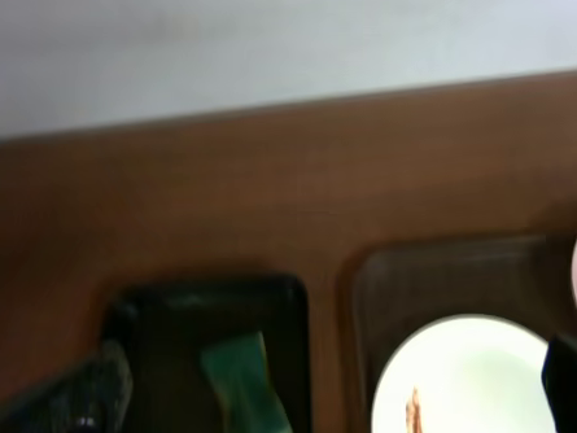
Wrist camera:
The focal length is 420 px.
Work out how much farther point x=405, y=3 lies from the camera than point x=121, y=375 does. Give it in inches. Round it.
13
